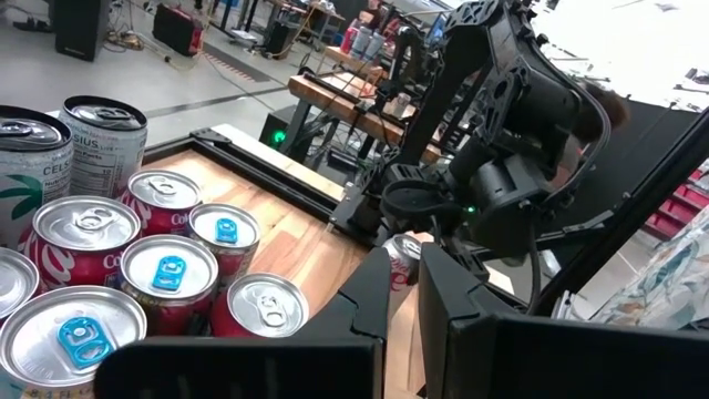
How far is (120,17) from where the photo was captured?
3.909 metres

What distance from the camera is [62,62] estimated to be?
8.960 ft

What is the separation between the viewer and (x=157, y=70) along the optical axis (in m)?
3.418

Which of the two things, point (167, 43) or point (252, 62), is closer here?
point (167, 43)

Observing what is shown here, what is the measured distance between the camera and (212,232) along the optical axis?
0.250 m

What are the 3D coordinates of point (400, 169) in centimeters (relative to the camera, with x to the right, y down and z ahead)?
(5.8, -4.4, 47.6)

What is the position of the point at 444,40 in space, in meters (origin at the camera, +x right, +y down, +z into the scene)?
(0.133, -0.244, 0.537)

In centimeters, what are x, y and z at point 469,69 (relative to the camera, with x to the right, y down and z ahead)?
(17.1, -20.2, 54.3)

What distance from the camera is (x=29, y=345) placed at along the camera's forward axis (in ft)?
0.474

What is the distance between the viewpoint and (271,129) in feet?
7.243

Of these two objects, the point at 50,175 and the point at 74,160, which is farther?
the point at 74,160

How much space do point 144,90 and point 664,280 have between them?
3.979 m

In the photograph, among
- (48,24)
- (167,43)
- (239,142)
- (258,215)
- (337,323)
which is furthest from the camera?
(167,43)

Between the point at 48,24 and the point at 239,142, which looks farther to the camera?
the point at 48,24

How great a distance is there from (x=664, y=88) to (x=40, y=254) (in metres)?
5.790

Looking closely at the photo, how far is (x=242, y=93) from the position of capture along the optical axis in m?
3.843

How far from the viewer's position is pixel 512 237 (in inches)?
12.77

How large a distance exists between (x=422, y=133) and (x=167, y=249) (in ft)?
1.497

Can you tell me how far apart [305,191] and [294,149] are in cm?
133.7

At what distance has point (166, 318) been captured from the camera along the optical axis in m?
0.194

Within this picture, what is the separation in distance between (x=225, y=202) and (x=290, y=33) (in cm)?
570.0

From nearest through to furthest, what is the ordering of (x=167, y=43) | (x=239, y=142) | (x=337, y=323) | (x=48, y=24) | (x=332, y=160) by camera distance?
(x=337, y=323), (x=239, y=142), (x=332, y=160), (x=48, y=24), (x=167, y=43)

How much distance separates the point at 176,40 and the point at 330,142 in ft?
8.523
